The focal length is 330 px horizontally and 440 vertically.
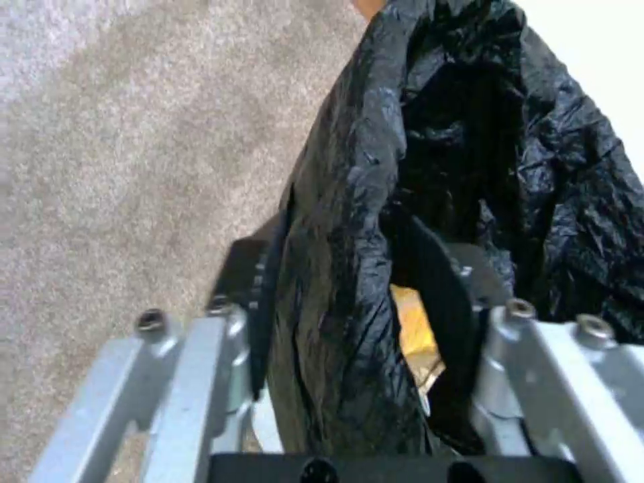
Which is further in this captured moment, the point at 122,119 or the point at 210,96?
the point at 210,96

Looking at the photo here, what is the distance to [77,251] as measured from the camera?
12.02 inches

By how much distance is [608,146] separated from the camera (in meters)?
0.192

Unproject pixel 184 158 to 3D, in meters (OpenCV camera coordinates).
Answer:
(-0.157, -0.071, 0.375)

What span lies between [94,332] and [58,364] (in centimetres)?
3.1

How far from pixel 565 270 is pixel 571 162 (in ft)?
0.167

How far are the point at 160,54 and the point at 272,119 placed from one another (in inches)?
5.69

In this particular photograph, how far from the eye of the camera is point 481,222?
21.7 cm

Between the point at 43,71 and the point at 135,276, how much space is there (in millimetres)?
188

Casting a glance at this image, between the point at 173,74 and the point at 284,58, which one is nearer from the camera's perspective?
the point at 173,74

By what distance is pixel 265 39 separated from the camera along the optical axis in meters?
0.475

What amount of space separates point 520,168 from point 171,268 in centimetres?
31.1

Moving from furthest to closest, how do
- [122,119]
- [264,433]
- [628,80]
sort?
[628,80] > [122,119] > [264,433]

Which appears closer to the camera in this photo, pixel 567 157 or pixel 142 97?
pixel 567 157

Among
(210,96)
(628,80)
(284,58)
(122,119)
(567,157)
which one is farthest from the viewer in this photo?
(628,80)

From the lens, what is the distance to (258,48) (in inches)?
18.29

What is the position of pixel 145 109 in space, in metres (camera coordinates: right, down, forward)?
(-0.200, -0.112, 0.372)

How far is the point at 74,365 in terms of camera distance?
28.0 cm

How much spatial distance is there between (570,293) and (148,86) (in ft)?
1.407

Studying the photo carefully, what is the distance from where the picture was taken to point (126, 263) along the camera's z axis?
1.049 feet

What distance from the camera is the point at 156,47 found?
0.399 metres

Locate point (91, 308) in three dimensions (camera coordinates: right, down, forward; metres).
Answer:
(-0.210, 0.046, 0.297)

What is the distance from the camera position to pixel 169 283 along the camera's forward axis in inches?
13.00
